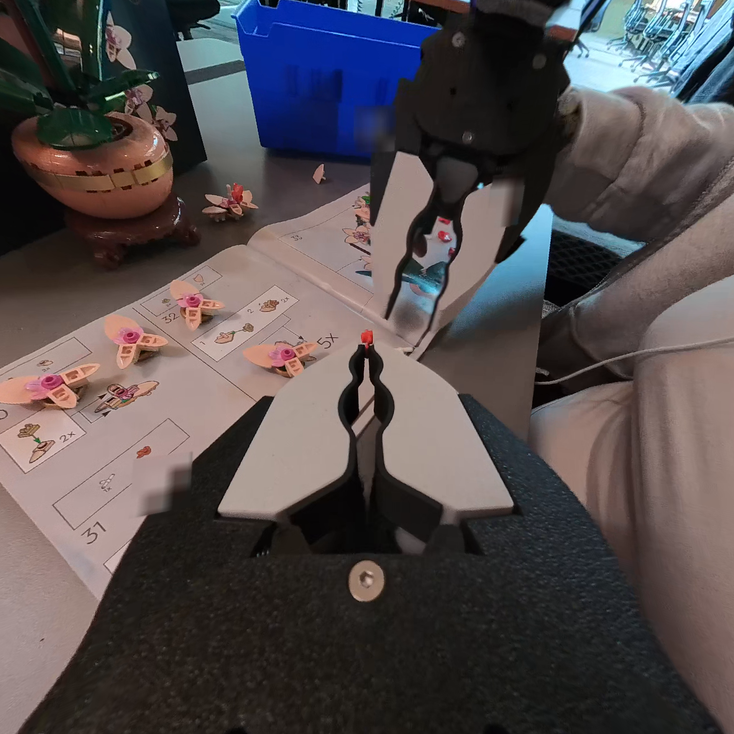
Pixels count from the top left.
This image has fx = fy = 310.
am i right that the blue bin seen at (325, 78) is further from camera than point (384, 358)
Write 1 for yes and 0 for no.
1
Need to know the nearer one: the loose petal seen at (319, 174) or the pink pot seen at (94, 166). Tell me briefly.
The closer one is the pink pot.
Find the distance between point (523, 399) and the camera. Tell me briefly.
Approximately 20.6 centimeters.
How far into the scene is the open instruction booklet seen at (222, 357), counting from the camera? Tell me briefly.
Roughly 19.4 centimeters.
